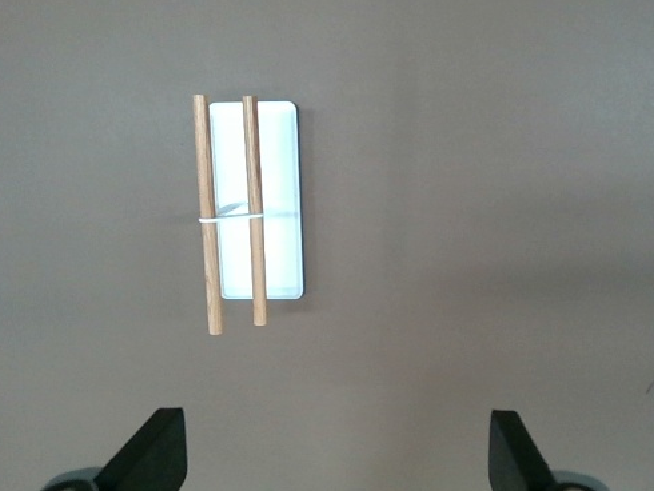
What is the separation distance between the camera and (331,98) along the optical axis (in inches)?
24.43

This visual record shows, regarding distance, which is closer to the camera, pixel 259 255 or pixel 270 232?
pixel 259 255

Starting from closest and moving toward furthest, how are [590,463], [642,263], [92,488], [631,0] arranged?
1. [92,488]
2. [631,0]
3. [642,263]
4. [590,463]

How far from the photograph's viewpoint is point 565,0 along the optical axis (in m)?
0.571

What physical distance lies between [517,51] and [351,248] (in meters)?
0.306

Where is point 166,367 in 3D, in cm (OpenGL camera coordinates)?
(-21.1, -16.2, -70.4)

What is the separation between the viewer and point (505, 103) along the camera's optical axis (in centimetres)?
59.8

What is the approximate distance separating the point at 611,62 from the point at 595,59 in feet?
0.063

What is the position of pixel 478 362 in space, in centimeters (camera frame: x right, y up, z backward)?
(19.7, -15.1, -65.5)

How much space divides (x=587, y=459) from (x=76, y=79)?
0.814 m

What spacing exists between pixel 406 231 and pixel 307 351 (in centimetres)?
20.3

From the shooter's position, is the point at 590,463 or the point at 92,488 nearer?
the point at 92,488

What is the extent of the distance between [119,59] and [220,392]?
0.439 metres

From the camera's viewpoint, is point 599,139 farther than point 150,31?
No

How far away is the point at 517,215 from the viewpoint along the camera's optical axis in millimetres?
618

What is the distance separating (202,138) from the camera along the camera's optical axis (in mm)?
513

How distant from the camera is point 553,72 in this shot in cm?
58.6

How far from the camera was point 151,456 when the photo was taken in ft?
0.437

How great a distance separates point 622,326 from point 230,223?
0.502 m

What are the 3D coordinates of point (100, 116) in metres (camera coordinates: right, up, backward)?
(-0.276, 0.158, -0.657)

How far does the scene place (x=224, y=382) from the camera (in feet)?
2.291

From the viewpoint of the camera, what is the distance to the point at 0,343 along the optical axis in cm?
72.3

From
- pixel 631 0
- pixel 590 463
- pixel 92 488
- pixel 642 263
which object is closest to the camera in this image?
pixel 92 488
